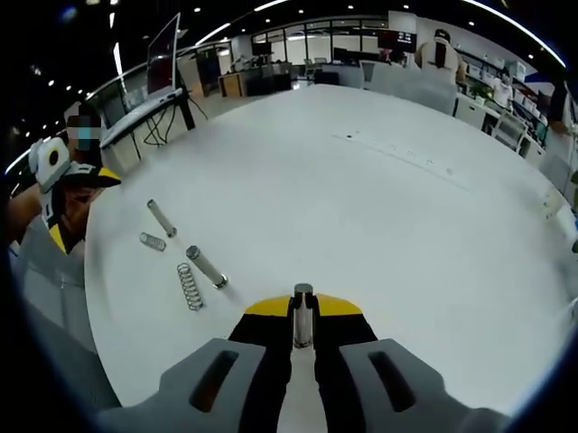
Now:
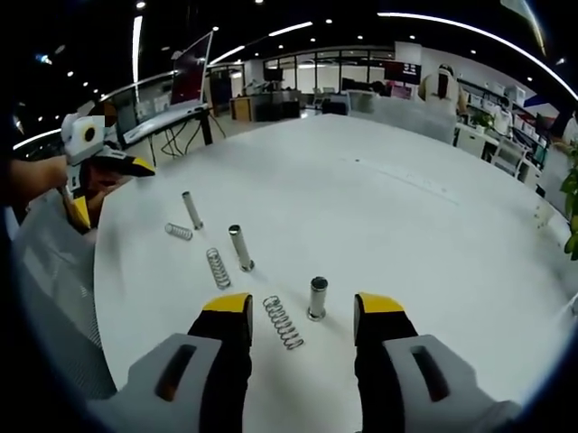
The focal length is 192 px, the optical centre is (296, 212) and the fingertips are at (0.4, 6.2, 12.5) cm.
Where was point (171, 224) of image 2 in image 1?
[145, 233]
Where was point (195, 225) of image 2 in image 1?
[168, 232]
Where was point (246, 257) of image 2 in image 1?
[215, 275]
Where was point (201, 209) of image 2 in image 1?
[176, 211]
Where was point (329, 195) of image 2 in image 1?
[317, 183]
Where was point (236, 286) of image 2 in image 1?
[210, 306]
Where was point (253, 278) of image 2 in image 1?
[227, 296]
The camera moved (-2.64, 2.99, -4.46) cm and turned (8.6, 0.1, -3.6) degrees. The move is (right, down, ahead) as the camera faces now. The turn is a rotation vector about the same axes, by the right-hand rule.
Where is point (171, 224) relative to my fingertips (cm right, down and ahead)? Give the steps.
Match in image 1: (145, 233)
Lens distortion: too large to triangulate
Depth: about 25.1 cm
Right of the camera: about -19.4 cm
Down from the camera: about 1.9 cm
From the fingertips = (right, down, depth) - fingertips = (-19.4, 1.9, 25.1) - (0.4, 6.2, 12.5) = (-19.8, -4.3, 12.6) cm
Would the fingertips close on that exact spot? no
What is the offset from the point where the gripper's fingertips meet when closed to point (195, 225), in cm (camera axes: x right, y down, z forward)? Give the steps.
Match in image 1: (168, 232)
Lens distortion: too large to triangulate
Depth: about 25.4 cm
Right of the camera: about -14.8 cm
Down from the camera: about 1.9 cm
From the fingertips = (right, down, depth) - fingertips = (-14.8, 1.9, 25.4) - (0.4, 6.2, 12.5) = (-15.2, -4.3, 12.9) cm
Would the fingertips close on that exact spot? no
